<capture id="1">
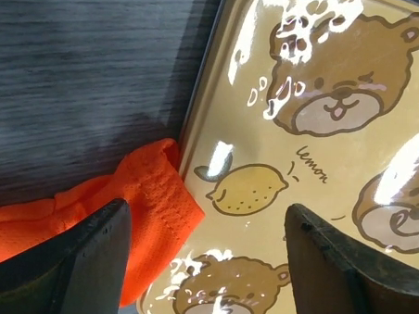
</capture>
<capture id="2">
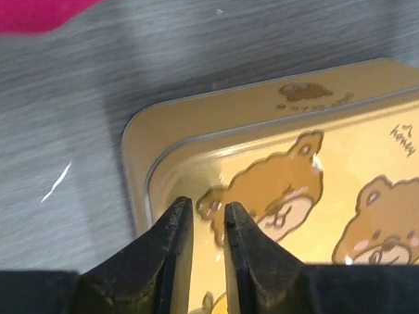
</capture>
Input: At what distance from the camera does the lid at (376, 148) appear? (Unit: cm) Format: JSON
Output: {"answer_cm": 18.3}
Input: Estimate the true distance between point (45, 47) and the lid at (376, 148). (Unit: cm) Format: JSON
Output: {"answer_cm": 15.1}
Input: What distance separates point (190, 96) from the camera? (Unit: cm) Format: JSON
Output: {"answer_cm": 20.0}
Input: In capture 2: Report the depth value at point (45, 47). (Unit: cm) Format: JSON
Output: {"answer_cm": 16.6}
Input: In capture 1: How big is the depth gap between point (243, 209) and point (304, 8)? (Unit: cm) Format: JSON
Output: {"answer_cm": 4.6}
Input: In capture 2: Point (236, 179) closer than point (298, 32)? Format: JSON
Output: {"answer": true}
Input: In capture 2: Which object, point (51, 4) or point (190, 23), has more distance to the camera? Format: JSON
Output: {"answer": "point (190, 23)"}
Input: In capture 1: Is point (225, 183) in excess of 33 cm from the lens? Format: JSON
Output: {"answer": false}
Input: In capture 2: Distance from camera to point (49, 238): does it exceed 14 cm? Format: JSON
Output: {"answer": true}
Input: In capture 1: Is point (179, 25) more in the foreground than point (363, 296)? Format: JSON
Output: {"answer": false}
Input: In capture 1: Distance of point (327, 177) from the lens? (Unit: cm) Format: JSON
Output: {"answer_cm": 17.2}
